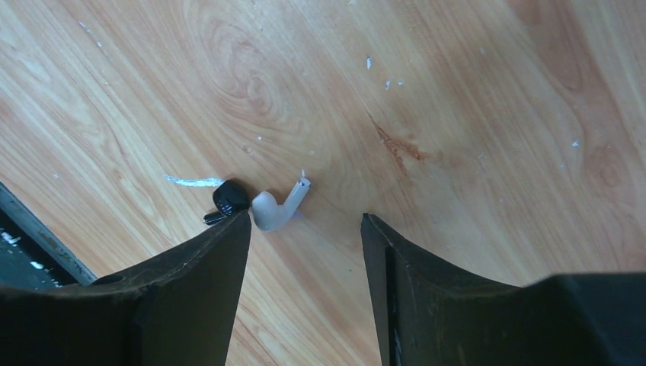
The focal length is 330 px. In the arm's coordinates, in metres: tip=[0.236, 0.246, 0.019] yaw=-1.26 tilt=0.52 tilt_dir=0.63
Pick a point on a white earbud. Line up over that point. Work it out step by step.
White earbud: pixel (272, 213)
Where the gripper would land: (309, 213)
Gap right in the picture: about -0.016 m
Gap up in the picture: about 0.003 m
Picture right, in the arm's axes = (cos(yaw), sin(yaw)) = (cos(-1.26), sin(-1.26)) = (0.306, -0.952)
Picture up, in the arm's axes = (-sin(yaw), cos(yaw)) = (0.952, 0.306)
Move = gap right * picture right + gap up * picture up = -0.016 * (0.306, -0.952) + 0.003 * (0.952, 0.306) = (-0.002, 0.016) m
Target = tip + move = (0.236, 0.246) + (-0.002, 0.016) = (0.234, 0.262) m
Length of the move = sqrt((-0.002)^2 + 0.016^2) = 0.016 m
Lined up to begin with (within 0.02 m)? 0.016 < 0.02, so yes
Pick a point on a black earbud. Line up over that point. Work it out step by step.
Black earbud: pixel (231, 201)
Where the gripper would land: (309, 213)
Gap right in the picture: about -0.034 m
Gap up in the picture: about 0.008 m
Picture right, in the arm's axes = (cos(yaw), sin(yaw)) = (cos(-1.26), sin(-1.26)) = (0.306, -0.952)
Picture up, in the arm's axes = (-sin(yaw), cos(yaw)) = (0.952, 0.306)
Move = gap right * picture right + gap up * picture up = -0.034 * (0.306, -0.952) + 0.008 * (0.952, 0.306) = (-0.003, 0.035) m
Target = tip + move = (0.236, 0.246) + (-0.003, 0.035) = (0.233, 0.281) m
Length of the move = sqrt((-0.003)^2 + 0.035^2) = 0.035 m
Lined up to begin with (within 0.02 m)? 0.035 >= 0.02, so no
